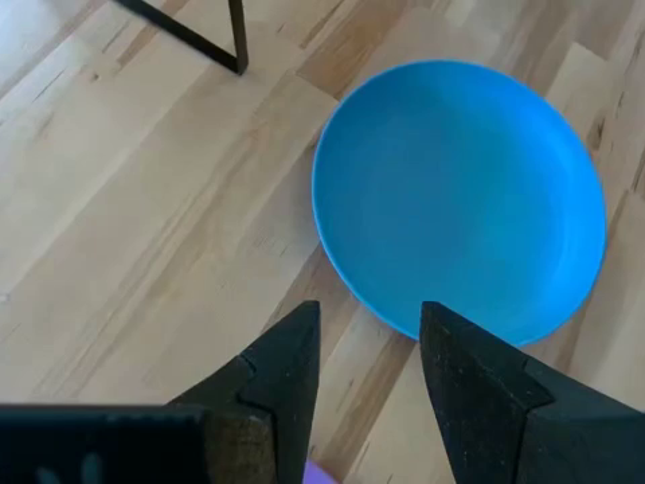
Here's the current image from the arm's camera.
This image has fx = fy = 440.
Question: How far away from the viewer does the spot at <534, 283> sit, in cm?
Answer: 29.0 centimetres

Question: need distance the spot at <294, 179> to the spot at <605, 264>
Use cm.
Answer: 23.4 centimetres

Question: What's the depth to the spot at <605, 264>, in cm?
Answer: 31.1 centimetres

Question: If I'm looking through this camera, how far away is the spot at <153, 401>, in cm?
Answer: 25.0 centimetres

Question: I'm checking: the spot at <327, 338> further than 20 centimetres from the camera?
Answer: yes

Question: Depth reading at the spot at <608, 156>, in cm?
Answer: 33.7 centimetres

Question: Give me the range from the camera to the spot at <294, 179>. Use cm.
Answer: 29.8 centimetres

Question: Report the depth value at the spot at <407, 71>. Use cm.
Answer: 29.7 centimetres

